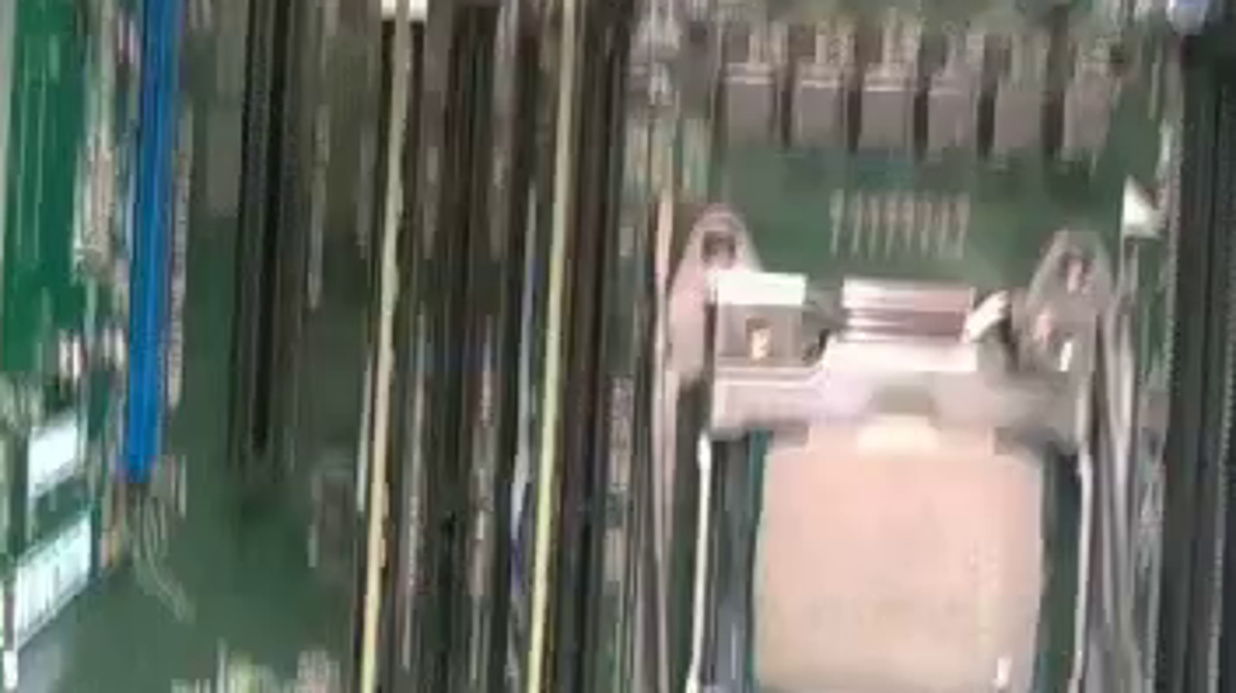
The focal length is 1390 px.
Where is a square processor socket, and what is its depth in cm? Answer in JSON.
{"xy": [905, 530], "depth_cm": 20.9}
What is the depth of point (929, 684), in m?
0.209
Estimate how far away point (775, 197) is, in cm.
21.3
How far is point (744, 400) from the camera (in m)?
0.211
